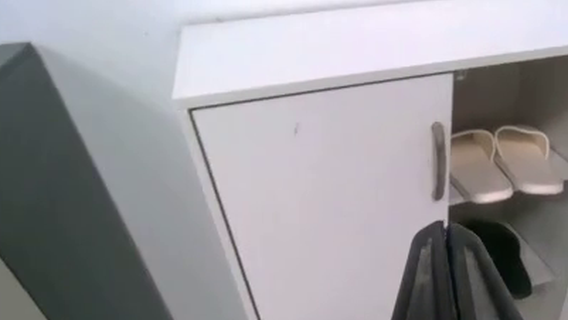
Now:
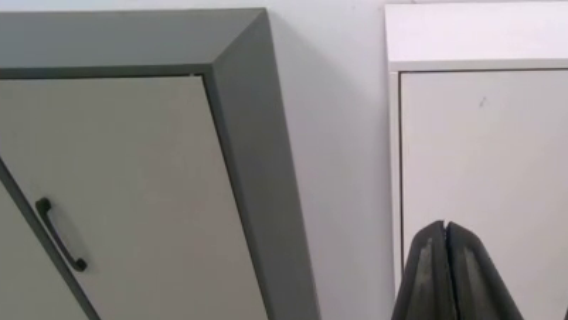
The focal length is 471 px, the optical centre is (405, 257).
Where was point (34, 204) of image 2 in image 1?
out of view
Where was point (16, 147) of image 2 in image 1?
out of view
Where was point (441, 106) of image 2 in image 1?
[249, 140]
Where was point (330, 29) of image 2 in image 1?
[126, 59]
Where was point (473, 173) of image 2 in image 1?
[307, 203]
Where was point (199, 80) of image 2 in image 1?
out of view
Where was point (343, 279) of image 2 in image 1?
out of view
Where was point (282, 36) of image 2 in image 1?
[67, 73]
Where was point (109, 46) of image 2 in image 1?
out of view
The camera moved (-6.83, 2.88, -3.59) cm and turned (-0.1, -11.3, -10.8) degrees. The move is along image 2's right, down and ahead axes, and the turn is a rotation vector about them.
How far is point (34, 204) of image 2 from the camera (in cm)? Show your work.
Same point in image 1: out of view, so can't triangulate
Depth by eye: about 52.5 cm
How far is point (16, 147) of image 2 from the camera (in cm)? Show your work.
Same point in image 1: out of view, so can't triangulate
Depth by eye: about 48.4 cm
